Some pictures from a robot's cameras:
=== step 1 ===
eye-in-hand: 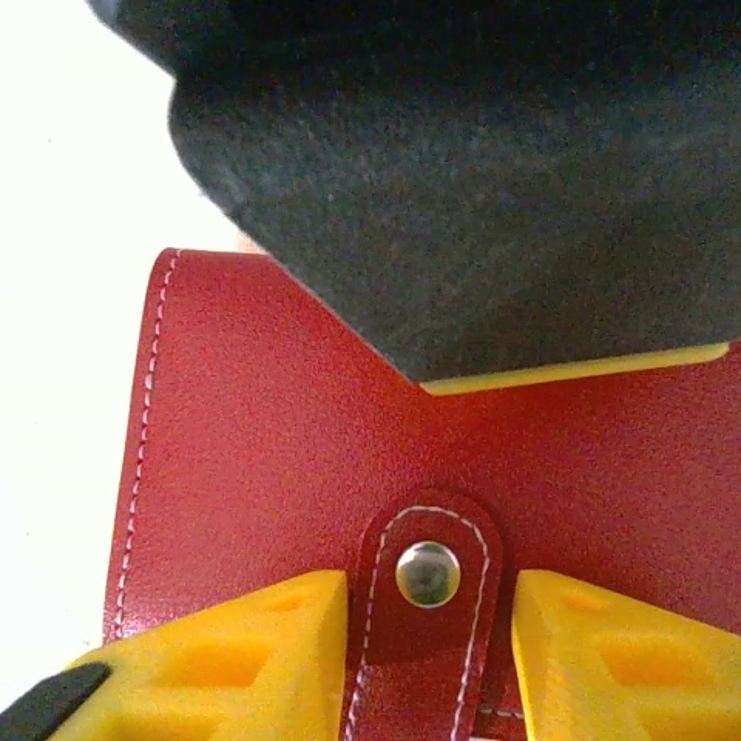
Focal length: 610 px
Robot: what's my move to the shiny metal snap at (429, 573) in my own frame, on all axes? left by 0.1 centimetres, then up by 0.5 centimetres, then forward by 0.1 centimetres
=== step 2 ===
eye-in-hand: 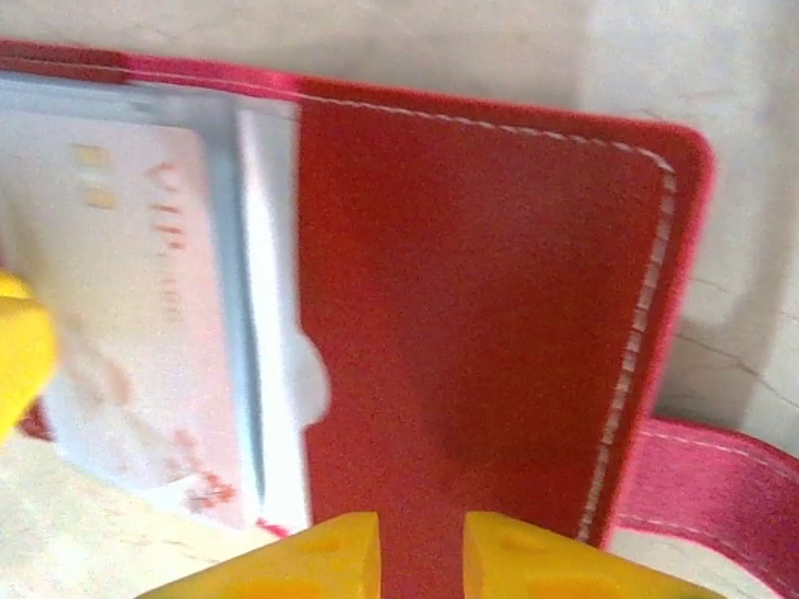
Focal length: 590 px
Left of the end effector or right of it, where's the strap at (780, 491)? right
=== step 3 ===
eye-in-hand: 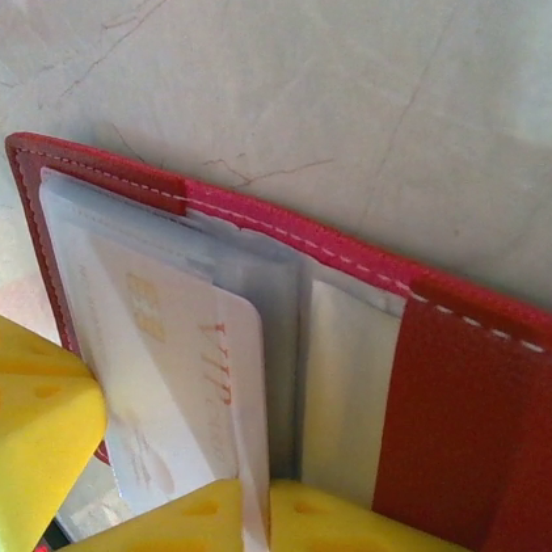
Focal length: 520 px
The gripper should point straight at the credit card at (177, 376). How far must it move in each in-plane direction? left by 1.5 centimetres, then up by 2.0 centimetres
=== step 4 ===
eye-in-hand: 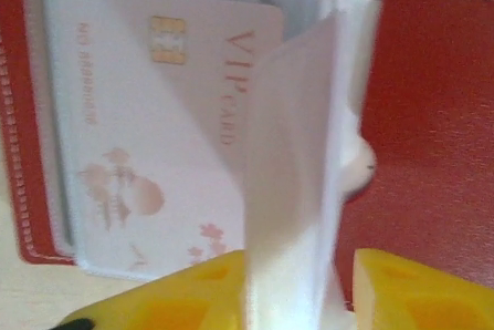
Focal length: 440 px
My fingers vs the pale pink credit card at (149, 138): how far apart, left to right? left by 4.2 centimetres
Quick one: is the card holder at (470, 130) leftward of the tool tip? no
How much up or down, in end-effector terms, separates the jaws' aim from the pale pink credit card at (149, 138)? up by 1.4 centimetres
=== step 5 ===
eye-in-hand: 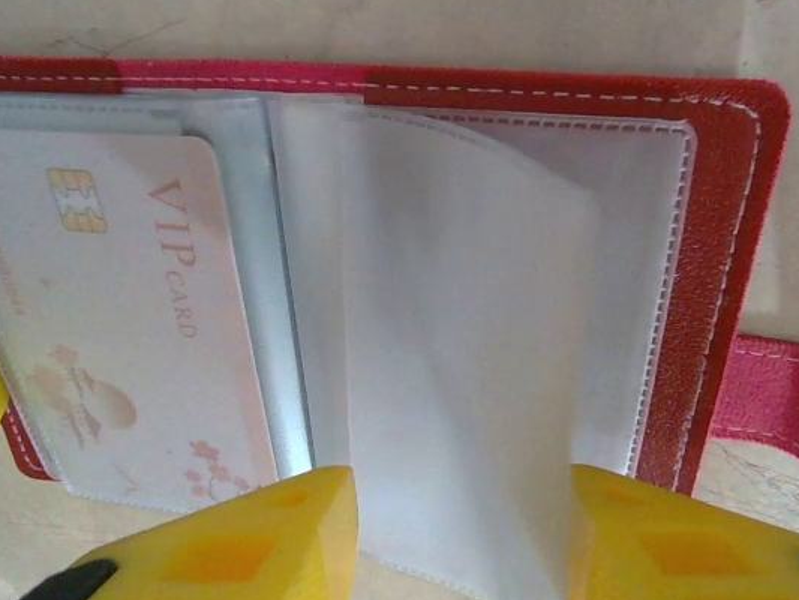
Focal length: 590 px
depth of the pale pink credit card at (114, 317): 11.0 centimetres
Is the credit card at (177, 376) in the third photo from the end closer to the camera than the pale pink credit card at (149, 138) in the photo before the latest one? yes
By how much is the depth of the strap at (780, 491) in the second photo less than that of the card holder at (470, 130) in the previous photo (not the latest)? 2.8 centimetres
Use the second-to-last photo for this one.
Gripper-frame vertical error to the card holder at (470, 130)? up by 1.8 centimetres
